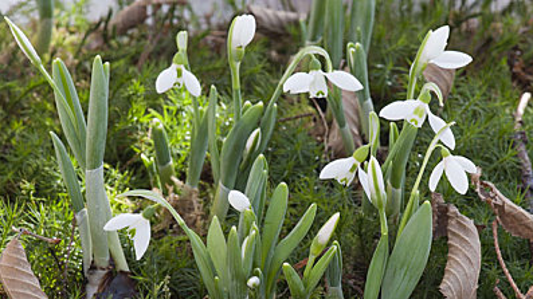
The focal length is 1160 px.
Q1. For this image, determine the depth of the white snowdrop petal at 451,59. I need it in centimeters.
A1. 56 centimeters

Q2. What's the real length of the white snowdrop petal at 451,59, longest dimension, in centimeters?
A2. 2 centimeters

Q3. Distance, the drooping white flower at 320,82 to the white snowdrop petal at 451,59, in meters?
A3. 0.07 meters

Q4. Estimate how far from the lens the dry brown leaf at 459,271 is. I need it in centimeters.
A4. 59 centimeters

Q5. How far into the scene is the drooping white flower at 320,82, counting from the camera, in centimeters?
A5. 57 centimeters

